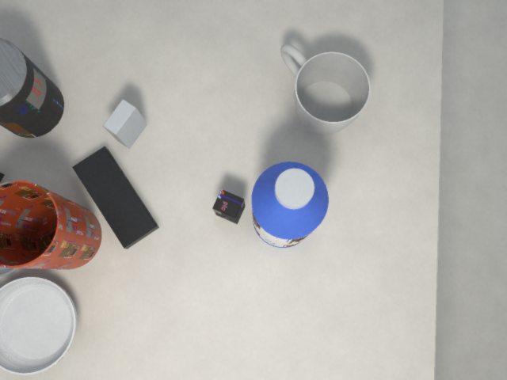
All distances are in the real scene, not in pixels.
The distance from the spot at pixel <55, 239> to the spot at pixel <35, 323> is 161 mm.
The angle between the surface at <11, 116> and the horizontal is 90 deg.
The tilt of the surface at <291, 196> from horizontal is 0 deg.
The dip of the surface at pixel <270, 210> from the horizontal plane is 61 deg.
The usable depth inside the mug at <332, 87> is 62 mm.
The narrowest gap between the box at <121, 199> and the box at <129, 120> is 14 mm.
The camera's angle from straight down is 10 deg.
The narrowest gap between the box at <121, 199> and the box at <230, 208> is 65 mm.
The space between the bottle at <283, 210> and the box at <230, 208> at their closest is 10 mm.
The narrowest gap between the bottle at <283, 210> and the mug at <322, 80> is 64 mm.
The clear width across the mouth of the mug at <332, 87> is 75 mm.
